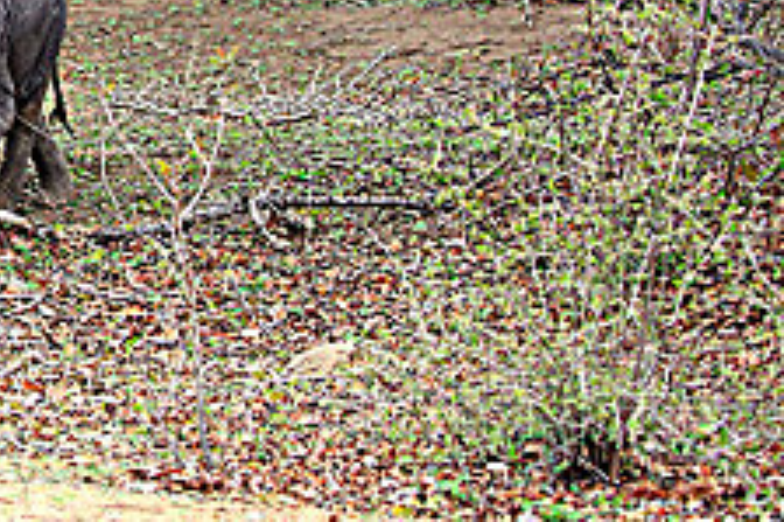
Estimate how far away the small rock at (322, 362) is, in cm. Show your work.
Endpoints: (290, 372), (356, 346)
Physical size ~ 21.9 cm
Apparent size = sqrt((356 - 290)**2 + (372 - 346)**2) = 71 px
Focal length ~ 4860 px
Depth = focal length * physical size / apparent size = 4860 * 21.9 / 71 = 1499.1 cm
